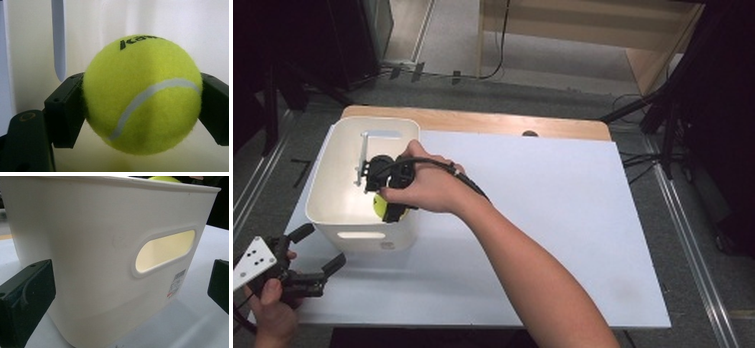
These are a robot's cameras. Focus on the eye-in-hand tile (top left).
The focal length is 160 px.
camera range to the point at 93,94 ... 3 in.
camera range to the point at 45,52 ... 4 in.
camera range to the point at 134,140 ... 3 in.
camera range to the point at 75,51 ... 8 in.
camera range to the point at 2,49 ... 9 in.
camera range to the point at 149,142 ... 3 in.
